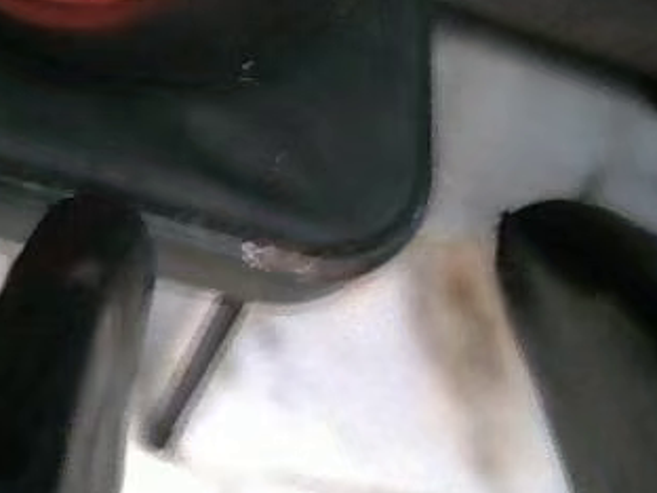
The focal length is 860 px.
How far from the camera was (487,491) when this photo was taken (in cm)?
85.5

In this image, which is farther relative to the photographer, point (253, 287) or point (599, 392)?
point (253, 287)

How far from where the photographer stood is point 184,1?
26.3 cm

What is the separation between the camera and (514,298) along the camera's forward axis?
10.8 cm

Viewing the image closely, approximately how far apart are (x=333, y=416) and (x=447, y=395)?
0.390 feet

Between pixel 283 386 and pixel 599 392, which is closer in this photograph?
pixel 599 392

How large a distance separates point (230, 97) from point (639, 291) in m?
0.253

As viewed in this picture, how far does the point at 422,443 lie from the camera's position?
832 mm

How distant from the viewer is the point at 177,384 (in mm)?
726

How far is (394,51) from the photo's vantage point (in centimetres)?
36.8

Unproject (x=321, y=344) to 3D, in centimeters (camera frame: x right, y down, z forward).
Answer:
(-0.8, 8.8, 79.6)

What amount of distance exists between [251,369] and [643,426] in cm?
71.3

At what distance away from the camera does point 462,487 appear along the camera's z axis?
2.762 feet

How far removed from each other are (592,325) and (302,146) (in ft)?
0.816

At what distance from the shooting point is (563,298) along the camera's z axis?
0.311ft

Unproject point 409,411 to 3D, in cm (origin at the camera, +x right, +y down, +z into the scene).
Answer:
(7.2, 15.2, 83.2)

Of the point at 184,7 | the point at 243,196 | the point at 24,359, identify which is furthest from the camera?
the point at 243,196

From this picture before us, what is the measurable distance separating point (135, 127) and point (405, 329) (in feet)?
1.856

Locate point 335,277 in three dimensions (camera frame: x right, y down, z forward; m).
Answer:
(0.002, 0.012, 0.341)

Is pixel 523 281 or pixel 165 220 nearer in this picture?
pixel 523 281

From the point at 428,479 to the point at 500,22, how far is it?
1.651 feet

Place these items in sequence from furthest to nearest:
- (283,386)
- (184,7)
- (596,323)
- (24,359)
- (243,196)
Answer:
(283,386), (243,196), (184,7), (596,323), (24,359)

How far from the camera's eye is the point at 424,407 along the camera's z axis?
839 mm
